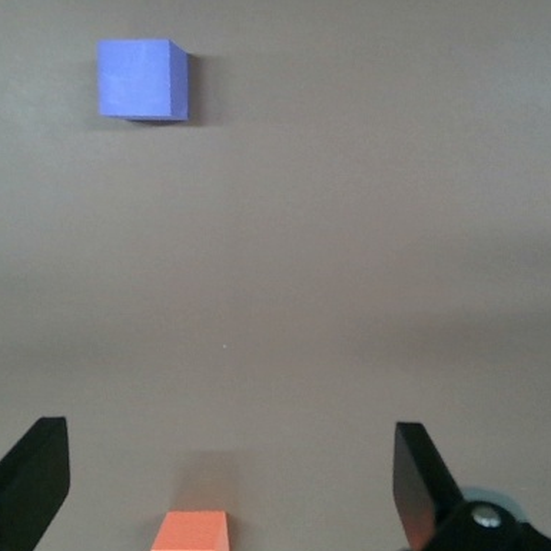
lateral and vertical end effector move to the orange block @ [192, 544] - Left by 6.2 cm and down by 27.7 cm
end effector lateral offset to the purple block @ [142, 80] - Left by 9.1 cm
tool tip to the purple block @ [142, 80] along axis - 30.0 cm
EE-frame vertical error the purple block @ [142, 80] - Up by 14.6 cm
